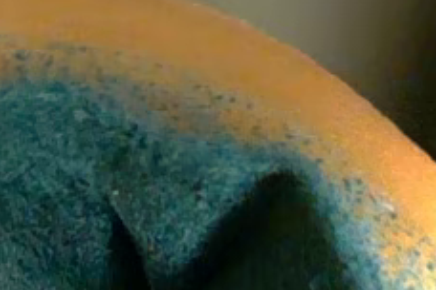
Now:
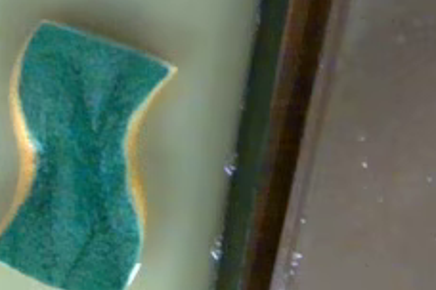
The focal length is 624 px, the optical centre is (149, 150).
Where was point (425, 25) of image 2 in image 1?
out of view
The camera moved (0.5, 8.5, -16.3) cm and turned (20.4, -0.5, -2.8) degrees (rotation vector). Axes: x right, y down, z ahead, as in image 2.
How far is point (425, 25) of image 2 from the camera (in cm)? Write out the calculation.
In image 1: out of view, so can't triangulate
Depth ≈ 31.8 cm
